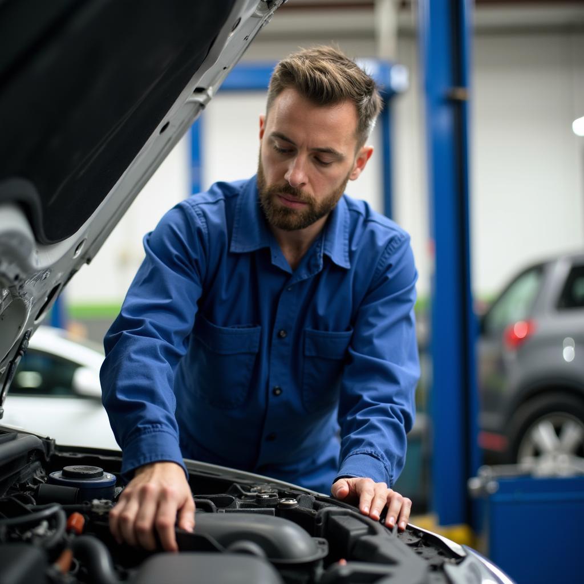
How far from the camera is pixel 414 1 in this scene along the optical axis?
439 cm

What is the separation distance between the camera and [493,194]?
351 inches

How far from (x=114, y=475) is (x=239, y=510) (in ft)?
1.05

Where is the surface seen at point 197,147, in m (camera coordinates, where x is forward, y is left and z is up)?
(5.10, 0.71, 1.08)

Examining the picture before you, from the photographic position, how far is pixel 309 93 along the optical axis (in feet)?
4.76

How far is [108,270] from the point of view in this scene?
8.45 meters

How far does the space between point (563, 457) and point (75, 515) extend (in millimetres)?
3594

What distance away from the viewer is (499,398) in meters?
4.30

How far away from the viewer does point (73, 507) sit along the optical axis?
1.11 metres

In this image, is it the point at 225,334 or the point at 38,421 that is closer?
the point at 225,334

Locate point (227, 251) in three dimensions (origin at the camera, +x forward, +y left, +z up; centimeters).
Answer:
(161, 15, 10)

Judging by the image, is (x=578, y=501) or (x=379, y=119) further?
(x=379, y=119)

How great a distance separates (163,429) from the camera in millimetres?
1139

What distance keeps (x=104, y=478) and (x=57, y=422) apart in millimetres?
2242

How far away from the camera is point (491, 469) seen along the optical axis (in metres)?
3.26

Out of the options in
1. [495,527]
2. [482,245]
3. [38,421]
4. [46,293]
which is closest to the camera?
[46,293]

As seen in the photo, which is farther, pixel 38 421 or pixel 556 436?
pixel 556 436

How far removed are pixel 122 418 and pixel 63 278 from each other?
43cm

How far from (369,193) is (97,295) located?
145 inches

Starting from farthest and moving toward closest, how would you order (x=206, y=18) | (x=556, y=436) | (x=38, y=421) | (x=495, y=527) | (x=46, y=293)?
(x=556, y=436) > (x=38, y=421) > (x=495, y=527) > (x=46, y=293) > (x=206, y=18)

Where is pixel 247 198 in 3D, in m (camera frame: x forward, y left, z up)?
(1.70, 0.11, 0.23)

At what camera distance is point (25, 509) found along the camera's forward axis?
1070 millimetres

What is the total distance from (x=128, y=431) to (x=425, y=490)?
11.1 feet
